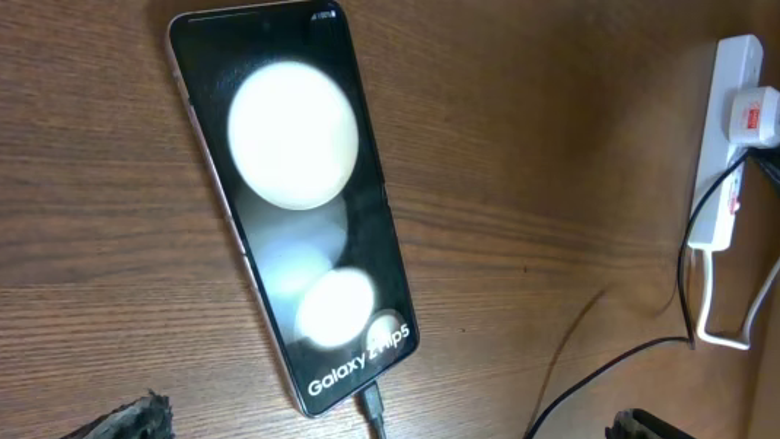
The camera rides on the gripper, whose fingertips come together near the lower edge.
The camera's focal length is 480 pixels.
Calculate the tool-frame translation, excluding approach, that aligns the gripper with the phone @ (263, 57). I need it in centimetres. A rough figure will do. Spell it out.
left: five centimetres, up: six centimetres

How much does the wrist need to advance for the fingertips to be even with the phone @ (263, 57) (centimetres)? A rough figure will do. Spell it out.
twelve centimetres

